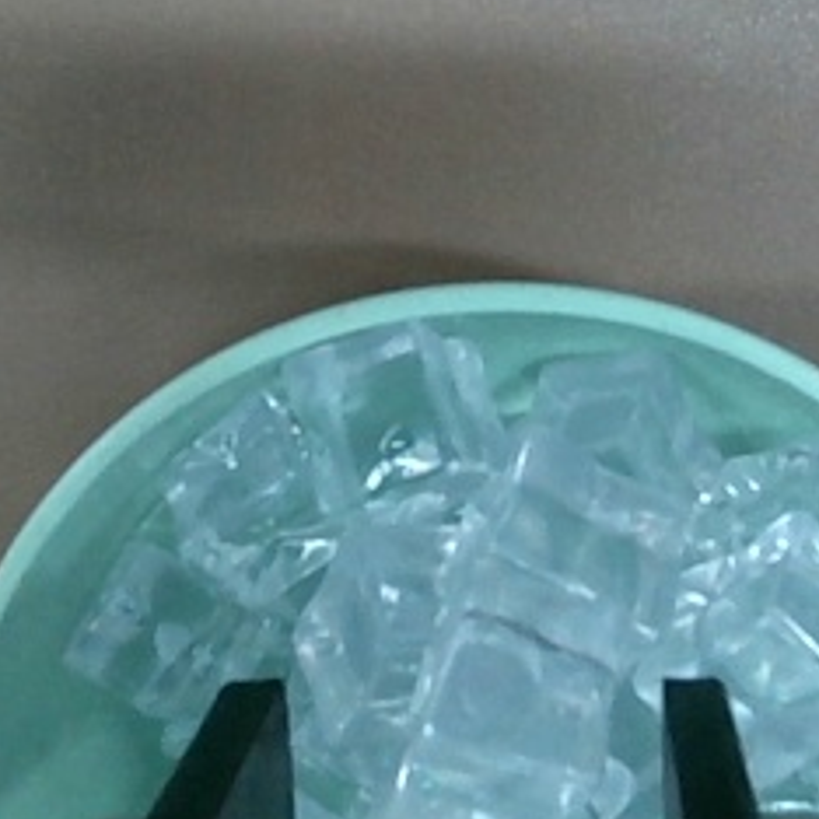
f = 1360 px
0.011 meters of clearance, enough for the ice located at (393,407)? No
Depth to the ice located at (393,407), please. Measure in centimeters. Approximately 17.1 centimeters.
